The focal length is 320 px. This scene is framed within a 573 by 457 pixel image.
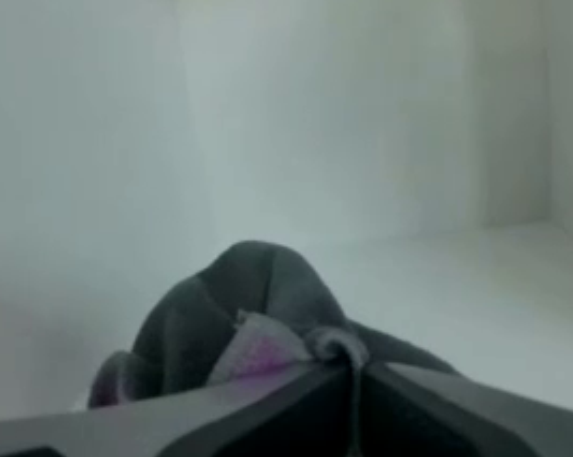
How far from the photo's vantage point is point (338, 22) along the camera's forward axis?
22.3cm

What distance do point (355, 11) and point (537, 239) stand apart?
227 millimetres

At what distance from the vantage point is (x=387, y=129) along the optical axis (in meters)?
0.240

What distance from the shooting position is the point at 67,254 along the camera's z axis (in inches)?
6.98

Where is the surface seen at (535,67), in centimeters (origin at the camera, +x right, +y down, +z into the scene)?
(18.9, -12.6, 18.5)

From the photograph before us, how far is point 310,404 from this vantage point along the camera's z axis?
0.089 metres

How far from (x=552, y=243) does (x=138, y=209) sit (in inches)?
11.78

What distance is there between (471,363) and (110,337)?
20.7cm

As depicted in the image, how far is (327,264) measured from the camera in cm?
24.3

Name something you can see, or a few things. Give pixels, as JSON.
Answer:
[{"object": "dark grey cloth", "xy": [217, 307]}]

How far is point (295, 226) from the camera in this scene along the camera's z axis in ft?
0.955

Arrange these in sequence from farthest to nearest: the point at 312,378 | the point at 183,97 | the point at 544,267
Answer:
the point at 183,97 → the point at 544,267 → the point at 312,378

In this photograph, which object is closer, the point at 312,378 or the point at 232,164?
the point at 312,378

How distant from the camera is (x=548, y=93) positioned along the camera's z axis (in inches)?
7.38

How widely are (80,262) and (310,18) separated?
0.773 ft

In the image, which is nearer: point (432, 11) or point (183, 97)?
point (432, 11)

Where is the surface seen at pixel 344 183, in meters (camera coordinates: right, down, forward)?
(0.048, -0.038, 0.265)

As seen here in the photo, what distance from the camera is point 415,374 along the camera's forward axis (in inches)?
3.62
